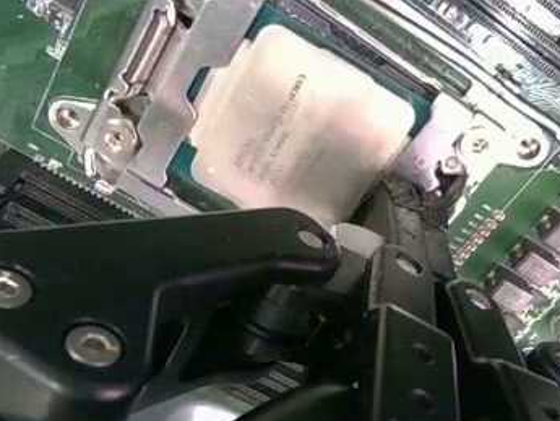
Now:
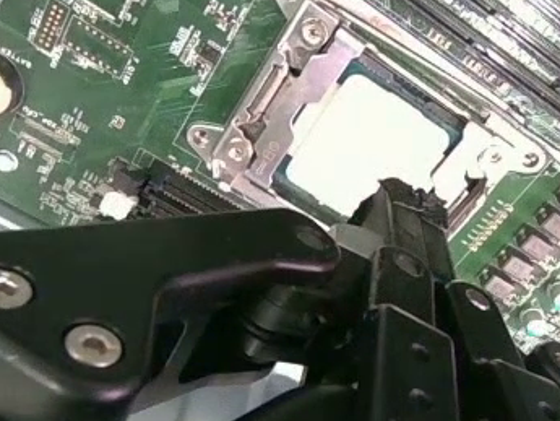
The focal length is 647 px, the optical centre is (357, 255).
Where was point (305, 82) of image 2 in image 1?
[201, 35]
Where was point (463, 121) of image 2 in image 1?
[432, 92]
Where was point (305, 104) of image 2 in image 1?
[205, 69]
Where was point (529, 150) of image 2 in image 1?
[528, 134]
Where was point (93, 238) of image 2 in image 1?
on the gripper
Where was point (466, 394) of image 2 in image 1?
on the gripper
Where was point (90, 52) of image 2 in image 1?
out of view
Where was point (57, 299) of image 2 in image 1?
on the gripper
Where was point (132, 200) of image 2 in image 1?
out of view
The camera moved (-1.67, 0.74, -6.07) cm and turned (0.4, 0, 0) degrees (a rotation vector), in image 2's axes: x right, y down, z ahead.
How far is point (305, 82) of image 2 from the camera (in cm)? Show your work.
In image 1: (201, 35)
Lens distortion: small
Corrected for the turn = (201, 35) rotated by (-0.4, 0, 0) degrees = (201, 40)
Shift in x = 201 - 305 = -104 px
Pixels from centre = 201 - 357 = -156 px
Depth = (focal length × move right - pixels from centre × move ahead) / shift = (647 × (-1.67) - (-156) × (-6.07)) / (-104) = (-1080.49 - 946.92) / (-104) = -2027.41 / (-104) = 19.5 cm
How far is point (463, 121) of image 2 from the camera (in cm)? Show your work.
In image 1: (432, 92)
Lens distortion: small
Corrected for the turn = (432, 92) rotated by (-0.4, 0, 0) degrees = (432, 97)
Shift in x = 432 - 463 = -31 px
Pixels from centre = 432 - 357 = 75 px
Depth = (focal length × move right - pixels from centre × move ahead) / shift = (647 × (-1.67) - 75 × (-6.07)) / (-31) = (-1080.49 - (-455.25)) / (-31) = -625.24 / (-31) = 20.2 cm
